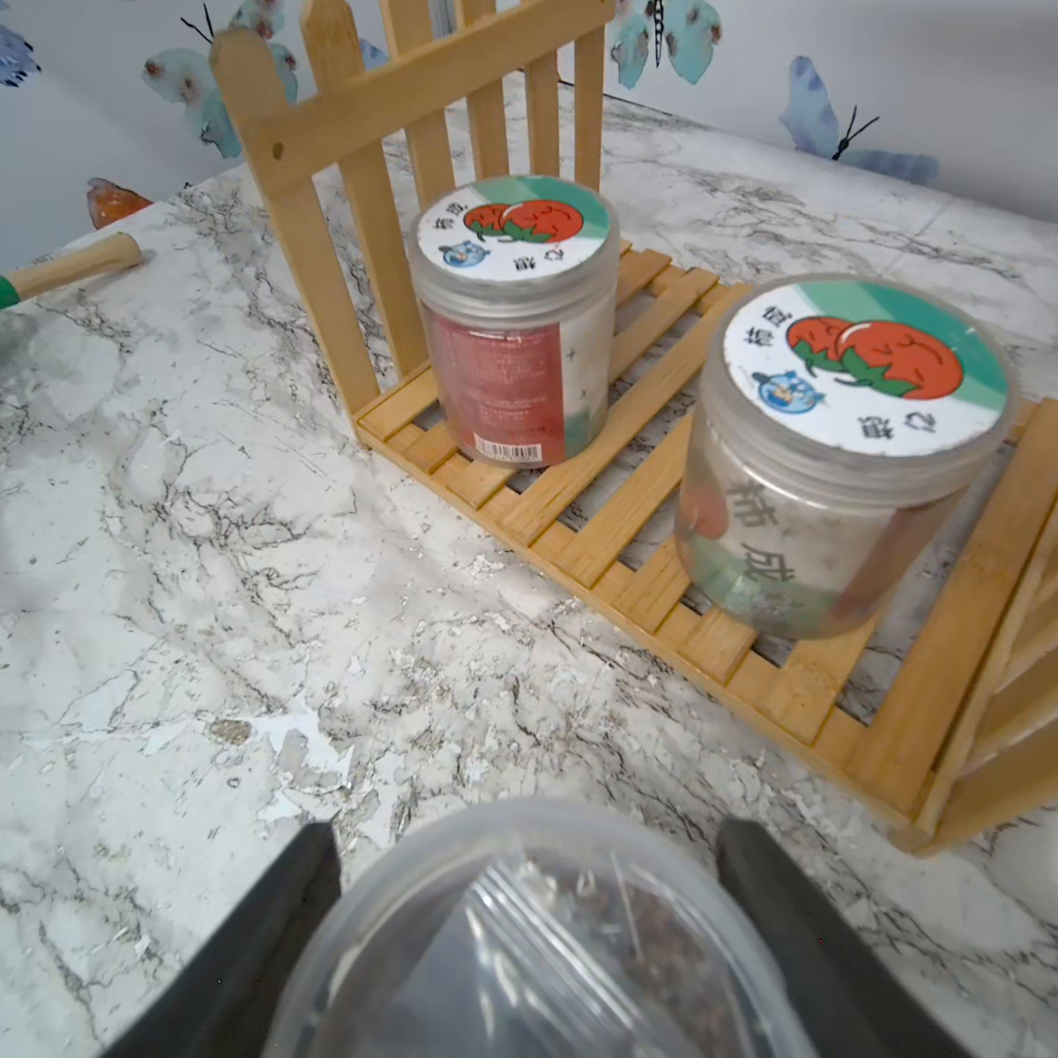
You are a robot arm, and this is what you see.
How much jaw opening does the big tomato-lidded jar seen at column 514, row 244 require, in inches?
I'd say 2.9 inches.

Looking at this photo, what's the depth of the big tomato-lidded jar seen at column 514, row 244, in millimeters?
I'd say 223 millimeters.

